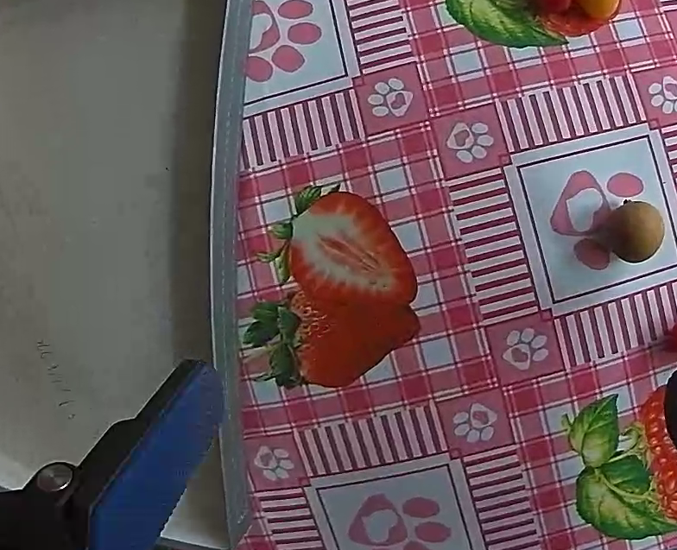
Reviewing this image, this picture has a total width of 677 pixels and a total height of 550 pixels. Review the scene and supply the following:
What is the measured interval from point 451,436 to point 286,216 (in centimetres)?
12.5

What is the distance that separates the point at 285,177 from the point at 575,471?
0.193 metres

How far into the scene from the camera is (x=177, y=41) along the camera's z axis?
0.248 metres

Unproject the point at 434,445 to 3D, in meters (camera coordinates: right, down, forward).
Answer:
(0.042, 0.079, 0.234)

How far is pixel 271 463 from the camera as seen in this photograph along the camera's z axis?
0.822 ft

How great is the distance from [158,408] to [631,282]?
0.662 feet

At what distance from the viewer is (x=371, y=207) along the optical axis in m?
0.236

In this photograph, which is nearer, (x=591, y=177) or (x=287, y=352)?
(x=591, y=177)

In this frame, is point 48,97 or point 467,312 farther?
point 48,97

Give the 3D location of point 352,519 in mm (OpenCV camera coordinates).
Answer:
(3, 120, 244)

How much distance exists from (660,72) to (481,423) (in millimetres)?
186

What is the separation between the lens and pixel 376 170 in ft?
0.769

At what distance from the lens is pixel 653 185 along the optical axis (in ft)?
0.685

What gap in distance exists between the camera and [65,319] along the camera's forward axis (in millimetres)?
265

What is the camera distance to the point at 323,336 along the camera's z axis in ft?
0.793

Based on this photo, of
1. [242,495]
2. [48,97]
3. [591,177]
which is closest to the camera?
[591,177]

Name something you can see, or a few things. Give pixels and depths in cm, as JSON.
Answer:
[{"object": "brown longan", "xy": [635, 231], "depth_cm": 19.2}, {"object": "strawberry-print tablecloth", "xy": [435, 105], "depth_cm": 22.8}, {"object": "empty white tray", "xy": [90, 183], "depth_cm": 25.9}]

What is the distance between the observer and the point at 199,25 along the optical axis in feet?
0.806
